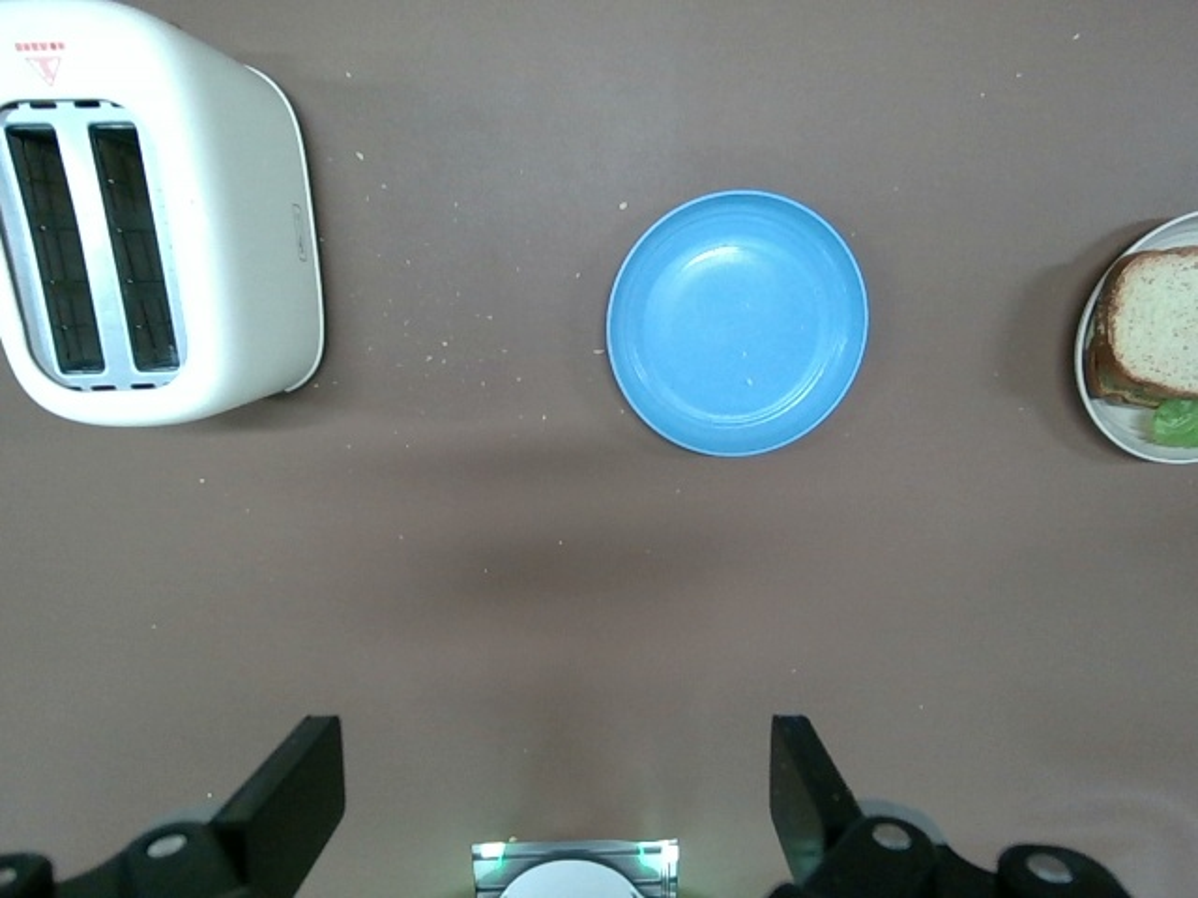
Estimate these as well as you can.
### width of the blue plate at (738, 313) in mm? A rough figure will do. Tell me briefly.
The blue plate at (738, 313): about 198 millimeters.

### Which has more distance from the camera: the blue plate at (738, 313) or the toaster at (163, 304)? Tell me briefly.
Looks like the blue plate.

